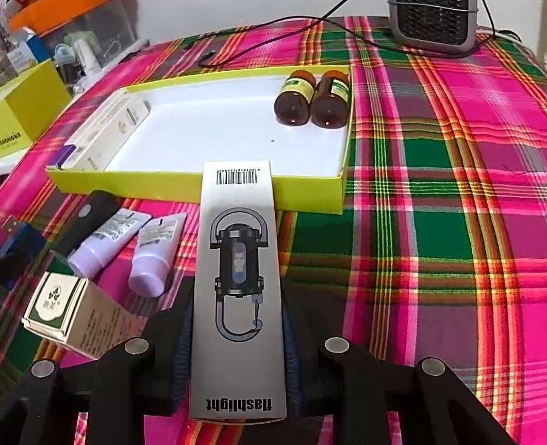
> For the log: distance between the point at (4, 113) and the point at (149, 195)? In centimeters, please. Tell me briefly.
roughly 36.2 centimeters
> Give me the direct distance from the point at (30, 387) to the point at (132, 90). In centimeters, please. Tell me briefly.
Close to 36.4 centimeters.
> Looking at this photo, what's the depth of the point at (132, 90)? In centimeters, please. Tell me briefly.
33.4 centimeters or so.
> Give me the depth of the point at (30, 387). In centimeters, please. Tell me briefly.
Roughly 5.2 centimeters from the viewpoint.
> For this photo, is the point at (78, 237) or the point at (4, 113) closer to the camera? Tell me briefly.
It's the point at (78, 237).
